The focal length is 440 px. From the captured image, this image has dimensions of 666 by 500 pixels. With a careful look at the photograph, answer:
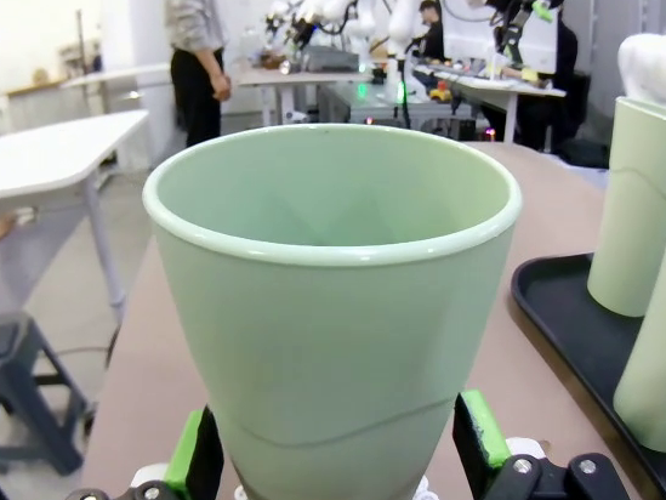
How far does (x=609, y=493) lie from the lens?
7.4 centimetres

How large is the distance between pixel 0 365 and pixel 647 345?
1168 millimetres

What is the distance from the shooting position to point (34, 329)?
0.991 metres

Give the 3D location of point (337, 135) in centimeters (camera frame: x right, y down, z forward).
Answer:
(0.2, -3.3, 12.4)

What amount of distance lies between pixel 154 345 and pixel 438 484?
0.199 meters

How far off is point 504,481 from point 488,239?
0.058 meters

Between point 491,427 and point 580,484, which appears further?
point 491,427

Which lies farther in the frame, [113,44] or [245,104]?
[245,104]

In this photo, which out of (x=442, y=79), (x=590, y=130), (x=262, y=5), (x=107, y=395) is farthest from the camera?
(x=262, y=5)

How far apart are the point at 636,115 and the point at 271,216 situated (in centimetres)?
26.3

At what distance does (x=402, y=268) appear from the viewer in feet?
0.206

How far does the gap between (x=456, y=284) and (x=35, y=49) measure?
199.73 inches

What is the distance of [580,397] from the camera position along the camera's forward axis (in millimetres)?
234

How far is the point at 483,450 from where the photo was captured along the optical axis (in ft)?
0.334

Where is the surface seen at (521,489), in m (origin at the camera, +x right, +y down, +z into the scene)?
(0.042, 0.052, 0.082)

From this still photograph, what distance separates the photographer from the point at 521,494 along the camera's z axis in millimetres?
80

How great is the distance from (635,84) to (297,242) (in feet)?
2.523

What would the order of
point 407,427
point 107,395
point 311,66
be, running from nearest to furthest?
point 407,427
point 107,395
point 311,66

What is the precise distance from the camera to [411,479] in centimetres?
10.5

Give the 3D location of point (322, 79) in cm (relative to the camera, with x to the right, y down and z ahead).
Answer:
(-3.9, -69.0, 170.9)

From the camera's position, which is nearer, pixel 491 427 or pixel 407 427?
pixel 407 427

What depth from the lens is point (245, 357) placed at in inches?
2.89

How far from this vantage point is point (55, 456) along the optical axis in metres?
0.925
